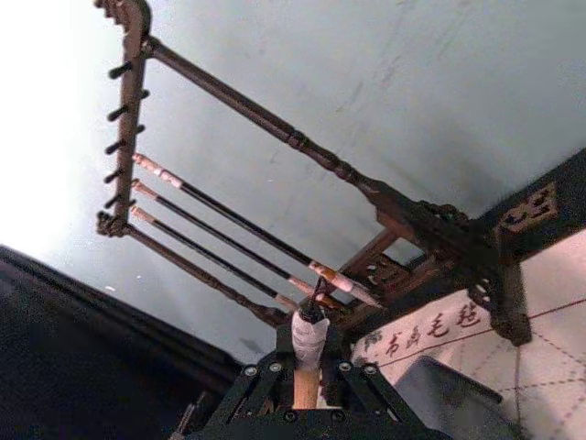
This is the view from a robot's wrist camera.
Q1. Which is the far one, point (200, 114) or point (26, 127)? Answer in JSON.
A1. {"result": "point (26, 127)"}

Q2. Estimate the camera's range to point (30, 165). (in cm) Answer in JSON.
A2. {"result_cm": 65.6}

Q3. So how far away from us is point (567, 107) in this picture (cm)? Answer in JSON.
A3. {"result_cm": 27.6}

